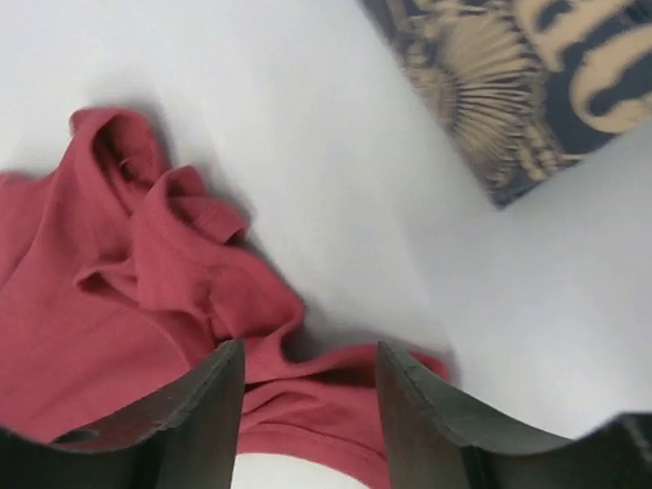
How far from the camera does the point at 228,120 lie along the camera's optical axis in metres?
0.299

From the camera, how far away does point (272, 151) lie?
0.289 m

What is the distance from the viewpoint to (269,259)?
0.300 metres

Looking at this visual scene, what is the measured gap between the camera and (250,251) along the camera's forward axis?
0.305 m

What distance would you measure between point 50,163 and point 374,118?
27.5 centimetres

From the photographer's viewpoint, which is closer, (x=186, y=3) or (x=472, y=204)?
(x=472, y=204)

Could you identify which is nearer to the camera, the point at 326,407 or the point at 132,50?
the point at 326,407

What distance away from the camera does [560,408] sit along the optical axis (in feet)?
0.763

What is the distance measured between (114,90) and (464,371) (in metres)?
0.290

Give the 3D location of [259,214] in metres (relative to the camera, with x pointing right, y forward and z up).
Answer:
(-0.041, 0.299, 0.017)

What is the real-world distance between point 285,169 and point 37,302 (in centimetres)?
23.2

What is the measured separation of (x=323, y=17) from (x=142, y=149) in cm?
13.7

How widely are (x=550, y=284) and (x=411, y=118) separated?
0.102m

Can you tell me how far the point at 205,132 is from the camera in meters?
0.309

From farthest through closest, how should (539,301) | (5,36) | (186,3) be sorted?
(5,36)
(186,3)
(539,301)

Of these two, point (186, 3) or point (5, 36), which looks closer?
point (186, 3)

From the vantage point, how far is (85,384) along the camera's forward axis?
0.370 meters

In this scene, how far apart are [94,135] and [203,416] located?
26.2 cm

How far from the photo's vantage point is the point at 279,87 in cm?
28.0

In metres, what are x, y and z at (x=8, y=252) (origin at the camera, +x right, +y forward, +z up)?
(-0.260, 0.392, -0.007)

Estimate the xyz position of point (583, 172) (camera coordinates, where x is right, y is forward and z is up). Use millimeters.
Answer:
(109, 216, 30)

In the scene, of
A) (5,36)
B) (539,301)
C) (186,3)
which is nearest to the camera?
(539,301)

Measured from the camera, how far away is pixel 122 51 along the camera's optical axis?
33.2 centimetres
